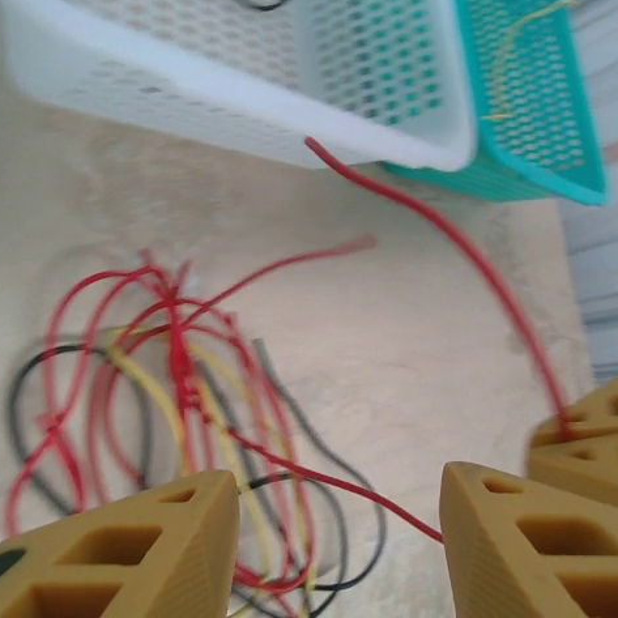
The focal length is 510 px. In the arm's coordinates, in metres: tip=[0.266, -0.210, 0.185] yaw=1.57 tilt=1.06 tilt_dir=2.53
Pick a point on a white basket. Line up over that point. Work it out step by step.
White basket: pixel (357, 69)
Where the gripper would land: (41, 481)
Offset right in the picture ~ 0.135 m
Offset up in the picture ~ 0.266 m
Picture right, in the arm's axes = (cos(yaw), sin(yaw)) = (cos(1.57), sin(1.57)) = (0.001, 1.000)
Picture up, in the arm's axes = (-sin(yaw), cos(yaw)) = (-1.000, 0.001)
Move = offset right * picture right + offset up * picture up = 0.135 * (0.001, 1.000) + 0.266 * (-1.000, 0.001) = (-0.266, 0.135) m
Goal = tip + move = (0.266, -0.210) + (-0.266, 0.135) = (0.000, -0.075) m
Length of the move = sqrt((-0.266)**2 + 0.135**2) = 0.298 m
Lined up before moving (within 0.02 m)? 0.298 >= 0.02, so no
